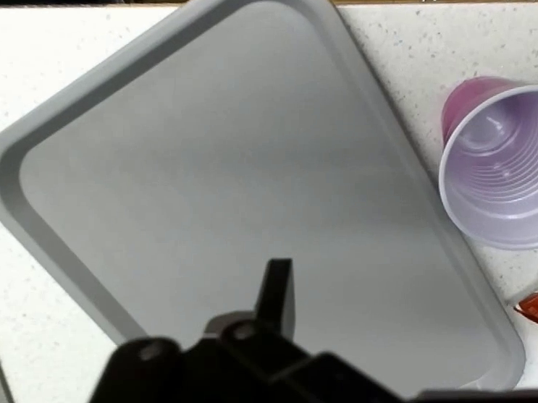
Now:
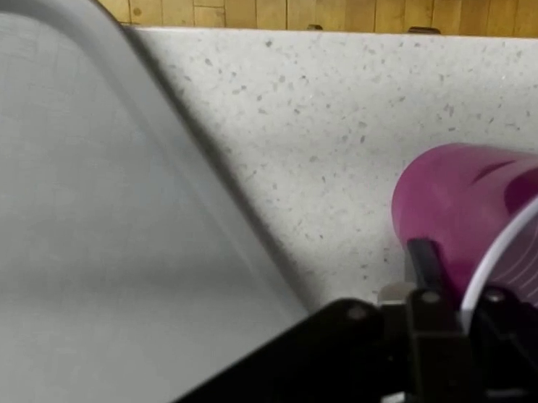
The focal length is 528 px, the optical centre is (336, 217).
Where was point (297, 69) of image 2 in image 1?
[435, 28]
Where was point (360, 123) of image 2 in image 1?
[474, 63]
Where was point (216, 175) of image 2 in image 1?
[383, 96]
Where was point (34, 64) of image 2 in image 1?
[280, 30]
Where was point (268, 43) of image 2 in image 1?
[417, 12]
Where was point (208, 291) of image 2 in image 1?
[370, 175]
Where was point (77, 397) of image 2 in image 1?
[286, 241]
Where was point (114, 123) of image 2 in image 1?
[322, 65]
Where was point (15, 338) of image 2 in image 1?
[254, 201]
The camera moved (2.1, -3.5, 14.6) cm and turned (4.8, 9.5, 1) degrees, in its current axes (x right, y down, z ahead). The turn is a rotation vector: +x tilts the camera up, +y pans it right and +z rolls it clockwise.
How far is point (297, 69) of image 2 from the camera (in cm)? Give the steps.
In image 1: (435, 28)
Lens distortion: small
With the camera's turn undone = (435, 28) rotated by (-4.8, -9.5, -1) degrees = (342, 78)
Disparity in x = 342 - 297 = 45 px
Pixels from centre = 342 - 336 = 6 px
Depth = (focal length * move right - pixels from centre * move ahead) / disparity = (528 * 2.1 - 6 * 14.6) / 45 = (1108.8 - 87.6) / 45 = 1021.2 / 45 = 22.7 cm
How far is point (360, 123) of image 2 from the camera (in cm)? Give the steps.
In image 1: (474, 63)
Lens distortion: small
With the camera's turn undone = (474, 63) rotated by (-4.8, -9.5, -1) degrees = (380, 112)
Disparity in x = 380 - 360 = 20 px
Pixels from centre = 380 - 336 = 44 px
Depth = (focal length * move right - pixels from centre * move ahead) / disparity = (528 * 2.1 - 44 * 14.6) / 20 = (1108.8 - 642.4) / 20 = 466.4 / 20 = 23.3 cm
